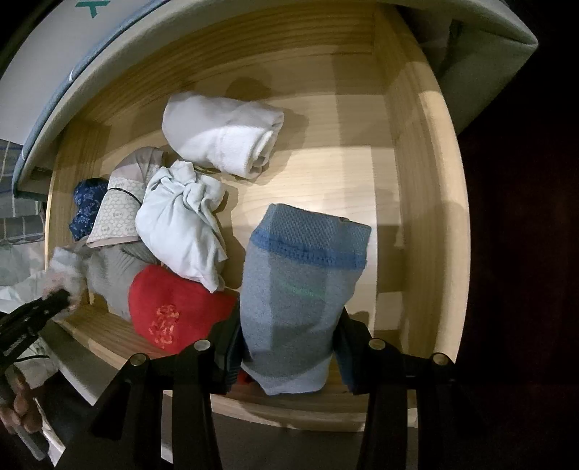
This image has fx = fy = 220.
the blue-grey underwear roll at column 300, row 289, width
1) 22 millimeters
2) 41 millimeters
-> 2)
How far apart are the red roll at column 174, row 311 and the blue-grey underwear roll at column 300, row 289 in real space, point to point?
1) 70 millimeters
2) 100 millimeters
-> 2)
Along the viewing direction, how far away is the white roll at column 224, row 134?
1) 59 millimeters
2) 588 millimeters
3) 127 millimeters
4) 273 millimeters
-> 3)
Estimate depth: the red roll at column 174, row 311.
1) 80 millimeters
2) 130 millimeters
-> 2)
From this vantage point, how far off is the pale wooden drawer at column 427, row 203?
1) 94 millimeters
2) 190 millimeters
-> 1)
